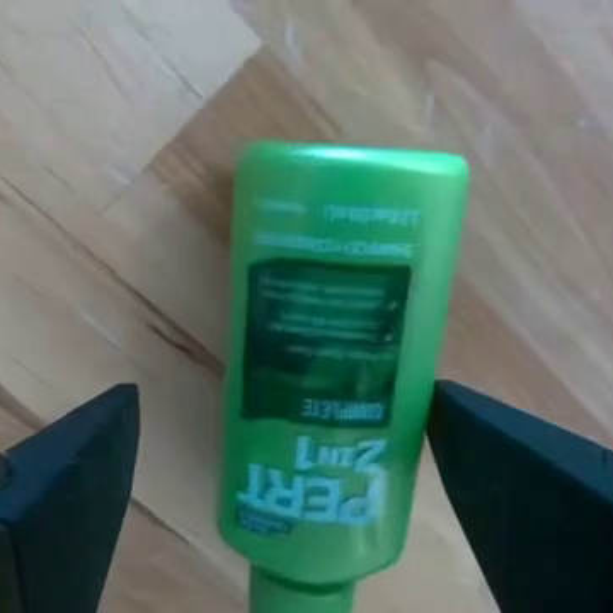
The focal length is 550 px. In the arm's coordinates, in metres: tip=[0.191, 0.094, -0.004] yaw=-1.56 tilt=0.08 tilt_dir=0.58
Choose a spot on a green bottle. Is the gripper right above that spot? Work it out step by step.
Green bottle: at (349, 211)
Spot straight below the gripper: (294, 400)
Error right in the image ≈ 0.006 m
Error up in the image ≈ 0.039 m
Image right, in the arm's axes = (cos(yaw), sin(yaw)) = (cos(-1.56), sin(-1.56)) = (0.011, -1.000)
Image up, in the arm's axes = (-sin(yaw), cos(yaw)) = (1.000, 0.011)
Move = error right · image right + error up · image up = 0.006 · (0.011, -1.000) + 0.039 · (1.000, 0.011) = (0.039, -0.006) m
Target = tip + move = (0.191, 0.094) + (0.039, -0.006) = (0.230, 0.088) m
Length of the move = √(0.039² + (-0.006)²) = 0.039 m
Lined up (within 0.02 m)? 0.039 ≥ 0.02, so no
